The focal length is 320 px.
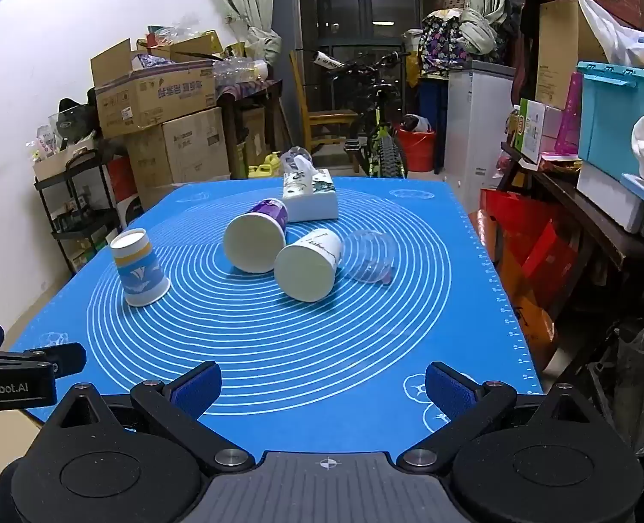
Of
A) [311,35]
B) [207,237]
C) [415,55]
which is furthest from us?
[311,35]

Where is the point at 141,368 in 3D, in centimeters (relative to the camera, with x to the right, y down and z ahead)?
(-18.9, 10.7, 28.2)

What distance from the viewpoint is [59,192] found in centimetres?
108.6

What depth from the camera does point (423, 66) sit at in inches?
70.06

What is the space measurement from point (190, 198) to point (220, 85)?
90.0 centimetres

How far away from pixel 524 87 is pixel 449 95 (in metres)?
0.828

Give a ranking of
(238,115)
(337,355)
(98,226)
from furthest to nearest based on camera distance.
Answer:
(238,115), (98,226), (337,355)

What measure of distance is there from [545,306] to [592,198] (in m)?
0.346

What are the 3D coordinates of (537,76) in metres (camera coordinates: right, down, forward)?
(0.818, -0.744, 0.881)

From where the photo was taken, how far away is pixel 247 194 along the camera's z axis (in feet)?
2.242

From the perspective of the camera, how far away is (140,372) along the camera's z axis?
278 mm

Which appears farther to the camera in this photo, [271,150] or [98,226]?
[271,150]

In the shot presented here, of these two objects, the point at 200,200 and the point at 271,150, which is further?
the point at 271,150

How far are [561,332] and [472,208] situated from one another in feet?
3.170

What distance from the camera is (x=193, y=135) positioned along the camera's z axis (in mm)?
1183

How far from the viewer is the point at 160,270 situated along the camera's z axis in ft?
1.279

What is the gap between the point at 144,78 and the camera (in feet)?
2.845

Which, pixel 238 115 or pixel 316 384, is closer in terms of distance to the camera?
pixel 316 384

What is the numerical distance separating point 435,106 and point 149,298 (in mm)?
2246

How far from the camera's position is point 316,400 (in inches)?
9.80

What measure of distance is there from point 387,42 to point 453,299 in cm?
316.2

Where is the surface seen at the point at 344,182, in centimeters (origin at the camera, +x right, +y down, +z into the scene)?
(5.0, -17.7, 70.2)

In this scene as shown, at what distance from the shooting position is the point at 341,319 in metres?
0.332
